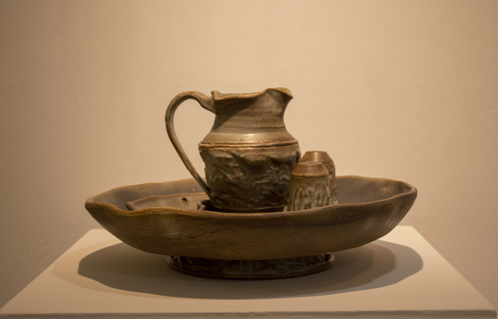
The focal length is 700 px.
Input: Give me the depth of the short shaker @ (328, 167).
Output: about 101.2 cm
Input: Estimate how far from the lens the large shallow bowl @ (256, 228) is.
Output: about 80.3 cm
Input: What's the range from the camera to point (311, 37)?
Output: about 134.2 cm
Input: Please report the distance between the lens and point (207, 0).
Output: about 132.8 cm
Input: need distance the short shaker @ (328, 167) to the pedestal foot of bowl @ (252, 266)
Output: about 20.1 cm
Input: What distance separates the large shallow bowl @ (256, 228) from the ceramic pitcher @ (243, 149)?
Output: about 15.8 cm
